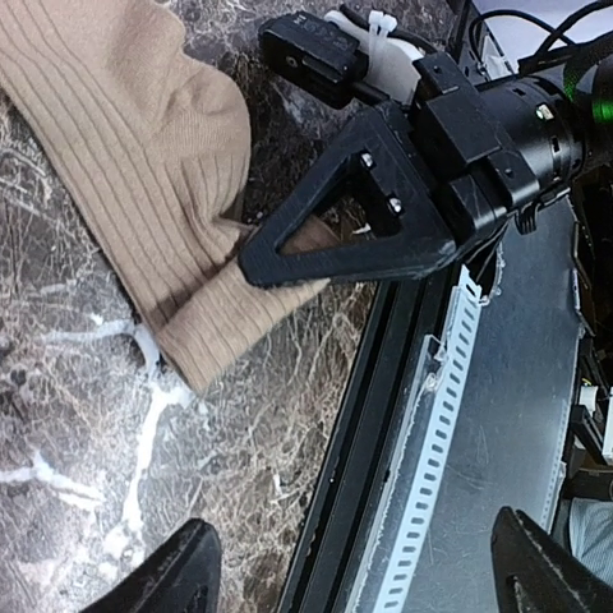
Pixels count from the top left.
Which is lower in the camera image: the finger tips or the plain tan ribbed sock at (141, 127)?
the finger tips

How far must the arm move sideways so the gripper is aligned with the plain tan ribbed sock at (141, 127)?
81 mm left

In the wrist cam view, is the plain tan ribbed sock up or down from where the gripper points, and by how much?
91 mm up

